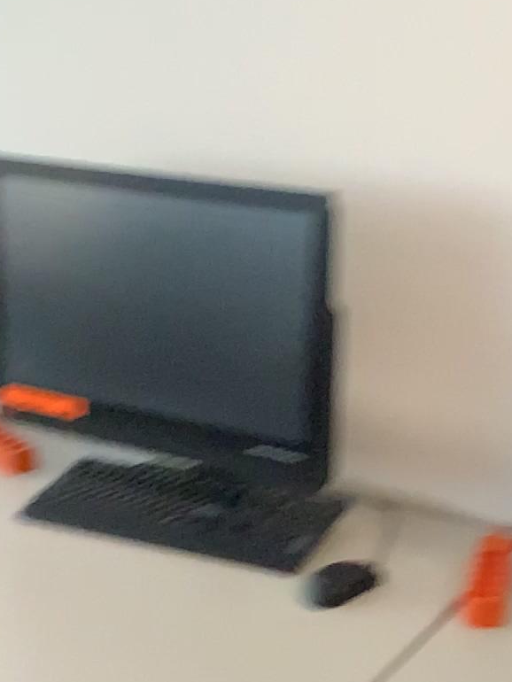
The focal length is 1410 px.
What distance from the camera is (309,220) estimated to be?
5.95ft

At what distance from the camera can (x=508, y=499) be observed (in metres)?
1.95

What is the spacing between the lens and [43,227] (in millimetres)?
2060

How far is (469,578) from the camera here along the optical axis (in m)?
1.75

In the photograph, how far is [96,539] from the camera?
6.24ft

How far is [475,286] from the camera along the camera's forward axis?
1918 mm

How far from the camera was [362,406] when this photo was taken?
2033mm

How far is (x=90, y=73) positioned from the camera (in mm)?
2200
